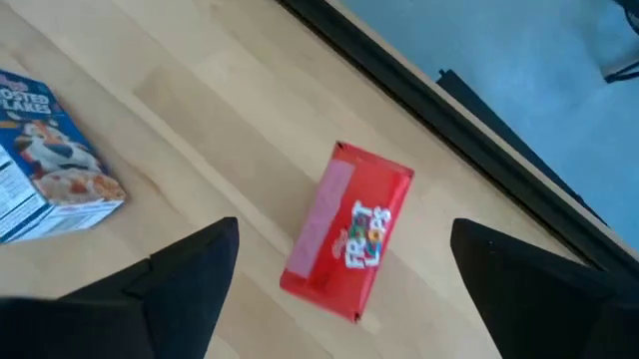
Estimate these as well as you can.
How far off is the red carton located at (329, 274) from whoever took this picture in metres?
0.142 m

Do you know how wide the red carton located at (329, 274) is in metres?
0.038 m

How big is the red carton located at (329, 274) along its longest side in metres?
0.071 m

